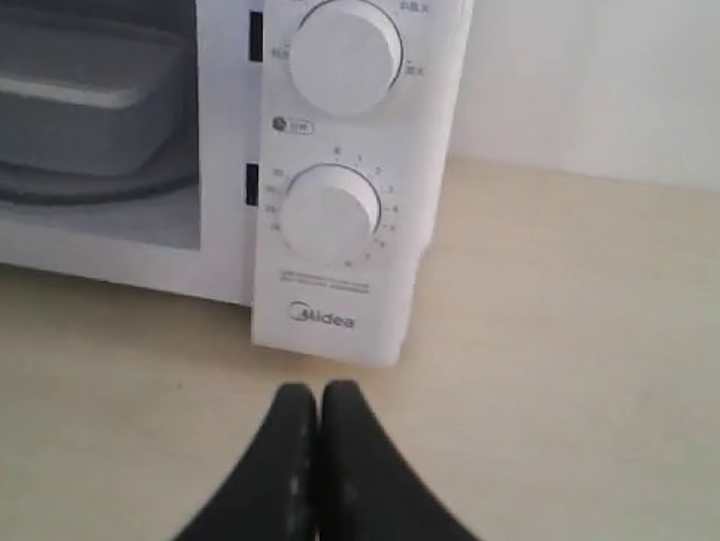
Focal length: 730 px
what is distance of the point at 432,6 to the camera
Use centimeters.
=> It's about 29.0cm away.
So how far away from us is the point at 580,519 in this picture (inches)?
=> The point at 580,519 sits about 13.7in away.
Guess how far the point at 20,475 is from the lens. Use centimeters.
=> 33.1cm, roughly.
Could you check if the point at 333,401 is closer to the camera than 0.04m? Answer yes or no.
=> no
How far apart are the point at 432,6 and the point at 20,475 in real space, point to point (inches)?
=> Looks like 10.7in.
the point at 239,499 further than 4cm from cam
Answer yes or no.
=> yes
